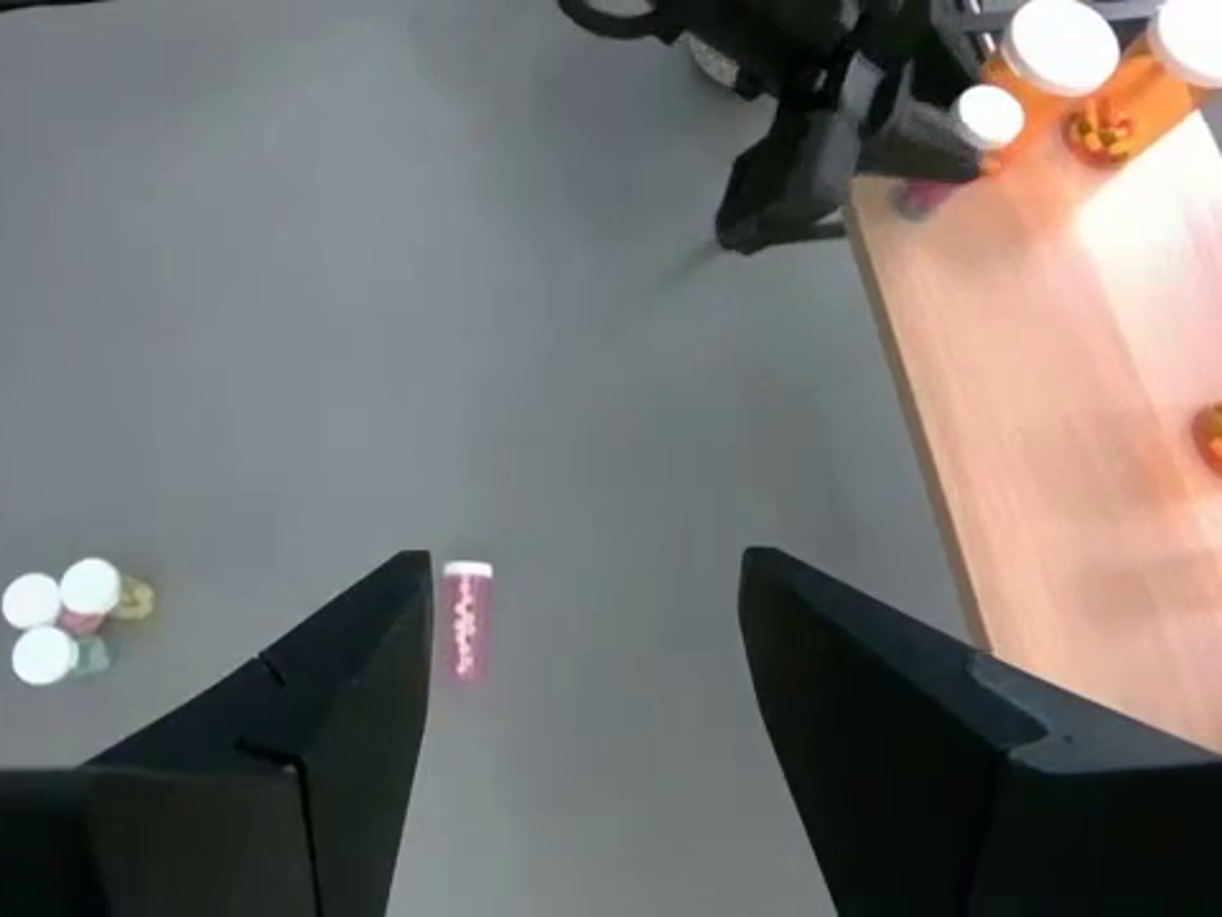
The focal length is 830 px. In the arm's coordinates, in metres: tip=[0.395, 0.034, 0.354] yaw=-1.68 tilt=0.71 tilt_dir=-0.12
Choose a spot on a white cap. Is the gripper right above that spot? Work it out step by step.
White cap: at (1207, 39)
Going straight down, the gripper lands at: (539, 718)
Error right in the picture ≈ 0.272 m
Error up in the picture ≈ 0.259 m
Picture right, in the arm's axes = (cos(yaw), sin(yaw)) = (cos(-1.68), sin(-1.68)) = (-0.109, -0.994)
Picture up, in the arm's axes = (-sin(yaw), cos(yaw)) = (0.994, -0.109)
Move = error right × picture right + error up × picture up = 0.272 × (-0.109, -0.994) + 0.259 × (0.994, -0.109) = (0.228, -0.299) m
Goal = tip + move = (0.395, 0.034) + (0.228, -0.299) = (0.623, -0.265) m
Distance to move = √(0.228² + (-0.299)²) = 0.376 m
Lined up (within 0.02 m)? 0.376 ≥ 0.02, so no
